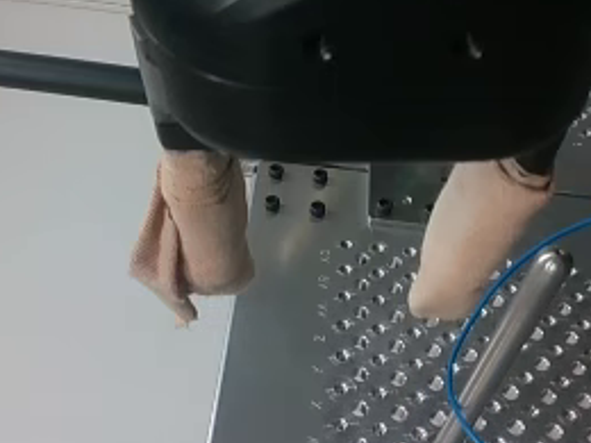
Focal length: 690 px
nearer of the surface at (x=57, y=373) and the surface at (x=278, y=328)	The surface at (x=278, y=328)
nearer of the surface at (x=57, y=51) and the post located at (x=505, y=339)	The post located at (x=505, y=339)
nearer of the surface at (x=371, y=201) and the surface at (x=53, y=294)	The surface at (x=371, y=201)
the surface at (x=269, y=280) depth estimate	404 mm
Distance (the surface at (x=57, y=51), the post located at (x=505, y=339))	1566 mm
viewer distance to the surface at (x=257, y=337)	377 mm
the surface at (x=371, y=201) to the surface at (x=269, y=280) dist	92 mm
